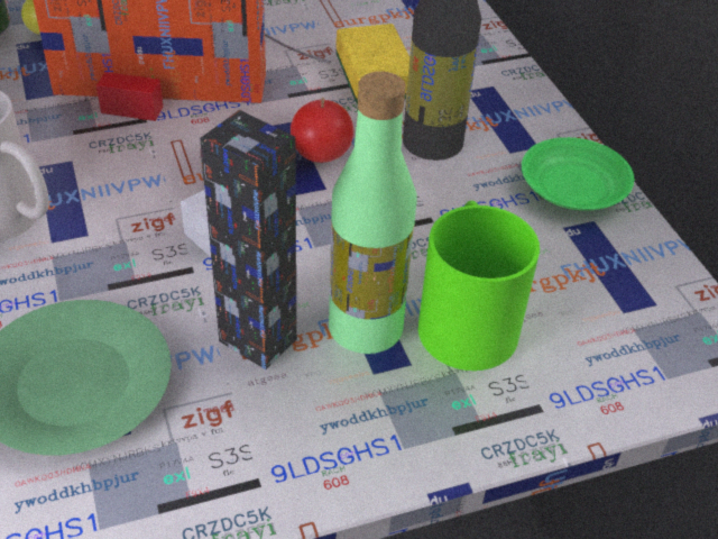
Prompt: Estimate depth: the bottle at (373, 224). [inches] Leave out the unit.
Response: 26.5

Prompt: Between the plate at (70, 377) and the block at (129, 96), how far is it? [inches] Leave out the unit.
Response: 13.1

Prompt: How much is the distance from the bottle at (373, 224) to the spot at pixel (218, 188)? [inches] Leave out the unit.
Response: 4.3

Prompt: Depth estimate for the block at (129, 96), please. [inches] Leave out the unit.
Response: 37.5

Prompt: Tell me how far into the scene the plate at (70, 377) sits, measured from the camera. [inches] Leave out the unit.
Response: 29.0

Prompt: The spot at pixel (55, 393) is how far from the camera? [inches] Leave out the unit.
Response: 28.6

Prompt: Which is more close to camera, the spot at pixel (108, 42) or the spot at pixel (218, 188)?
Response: spot at pixel (218, 188)

